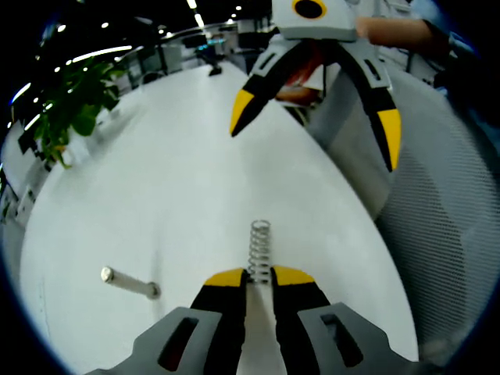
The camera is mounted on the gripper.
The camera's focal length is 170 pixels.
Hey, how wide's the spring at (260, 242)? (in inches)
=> about 0.7 inches
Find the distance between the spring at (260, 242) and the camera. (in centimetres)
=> about 12.9 centimetres
